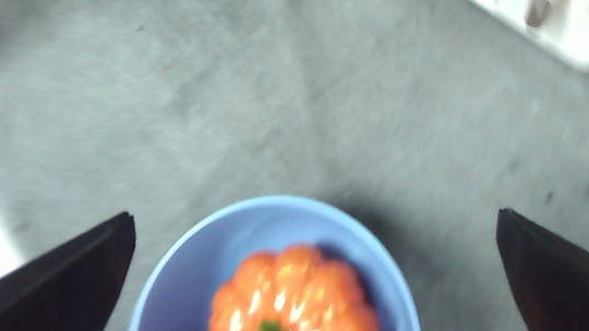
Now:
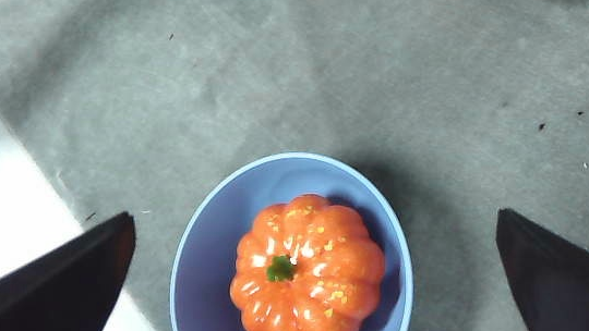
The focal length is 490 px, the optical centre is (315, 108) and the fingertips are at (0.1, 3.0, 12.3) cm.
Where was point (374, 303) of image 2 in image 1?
out of view
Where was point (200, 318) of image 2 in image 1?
out of view
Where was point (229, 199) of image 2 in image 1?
[204, 242]
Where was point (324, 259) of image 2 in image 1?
[321, 327]
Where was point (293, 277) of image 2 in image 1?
out of view
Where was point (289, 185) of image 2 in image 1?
[275, 228]
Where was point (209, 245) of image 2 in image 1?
[177, 294]
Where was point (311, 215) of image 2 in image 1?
[309, 272]
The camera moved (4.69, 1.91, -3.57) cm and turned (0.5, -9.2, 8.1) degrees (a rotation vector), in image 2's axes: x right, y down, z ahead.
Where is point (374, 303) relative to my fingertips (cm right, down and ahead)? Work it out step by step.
In image 1: out of view, so can't triangulate
Depth by eye: about 24.5 cm
Right of the camera = (x - centre x) * depth / focal length = (374 - 315) * 24.5 / 490 = 3.0 cm
Down from the camera = (y - centre y) * depth / focal length = (303 - 108) * 24.5 / 490 = 9.8 cm
From the fingertips = (right, down, depth) - fingertips = (3.0, 9.8, 24.5) - (0.1, 3.0, 12.3) = (2.9, 6.8, 12.2) cm
Between the fingers? no
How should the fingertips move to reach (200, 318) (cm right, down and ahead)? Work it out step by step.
In image 1: out of view, so can't triangulate
Depth by eye: about 27.6 cm
Right of the camera = (x - centre x) * depth / focal length = (200 - 315) * 27.6 / 490 = -6.5 cm
Down from the camera = (y - centre y) * depth / focal length = (318 - 108) * 27.6 / 490 = 11.8 cm
From the fingertips = (right, down, depth) - fingertips = (-6.5, 11.8, 27.6) - (0.1, 3.0, 12.3) = (-6.6, 8.8, 15.3) cm
Between the fingers? no
